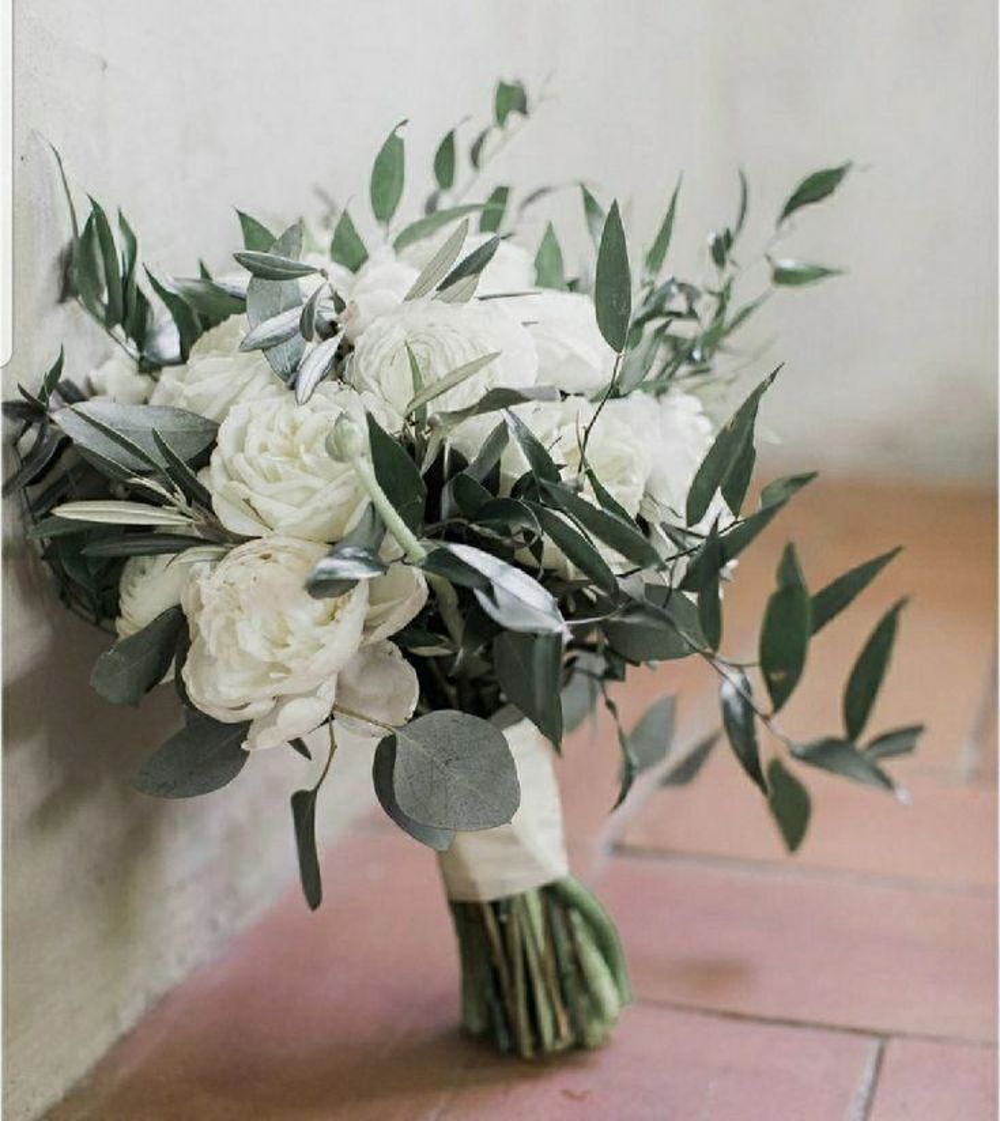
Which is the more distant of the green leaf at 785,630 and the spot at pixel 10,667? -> the spot at pixel 10,667
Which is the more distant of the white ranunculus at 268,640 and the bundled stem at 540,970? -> the bundled stem
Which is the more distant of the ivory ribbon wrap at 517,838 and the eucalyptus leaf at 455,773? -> the ivory ribbon wrap
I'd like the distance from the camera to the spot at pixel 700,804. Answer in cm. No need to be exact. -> 149 centimeters
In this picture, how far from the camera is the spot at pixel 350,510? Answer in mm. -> 935 millimeters
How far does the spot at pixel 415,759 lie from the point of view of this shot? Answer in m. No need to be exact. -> 0.95 meters
